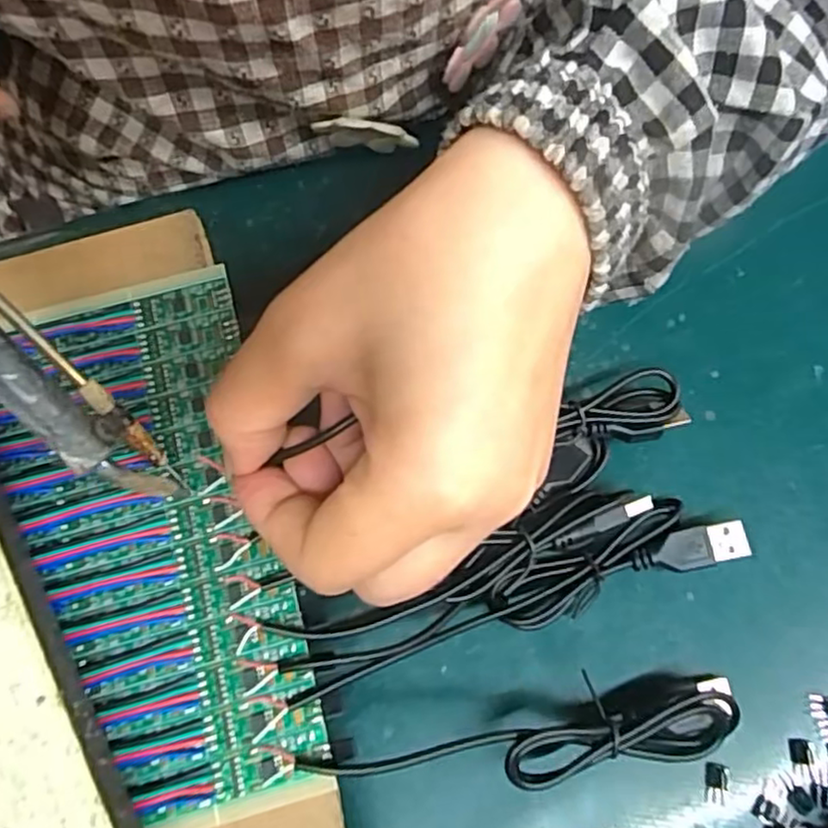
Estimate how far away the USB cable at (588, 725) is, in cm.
20.2
